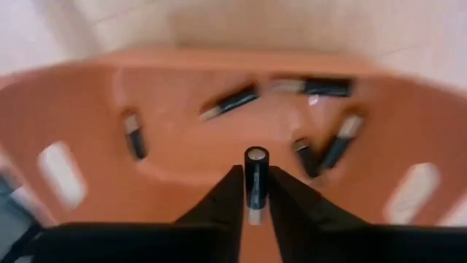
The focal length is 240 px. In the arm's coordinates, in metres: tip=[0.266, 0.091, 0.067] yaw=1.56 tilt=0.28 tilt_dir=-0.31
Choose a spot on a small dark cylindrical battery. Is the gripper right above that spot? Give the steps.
Small dark cylindrical battery: at (255, 175)
Going straight down, the gripper lands at: (257, 172)
Error right in the picture: about -0.001 m
Error up in the picture: about 0.009 m
Picture right, in the arm's axes = (cos(yaw), sin(yaw)) = (cos(1.56), sin(1.56)) = (0.011, 1.000)
Picture up, in the arm's axes = (-sin(yaw), cos(yaw)) = (-1.000, 0.011)
Move = error right * picture right + error up * picture up = -0.001 * (0.011, 1.000) + 0.009 * (-1.000, 0.011) = (-0.009, -0.001) m
Target = tip + move = (0.266, 0.091) + (-0.009, -0.001) = (0.257, 0.090) m
Distance to move = sqrt((-0.009)^2 + (-0.001)^2) = 0.009 m
Lined up (within 0.02 m)? 0.009 < 0.02, so yes
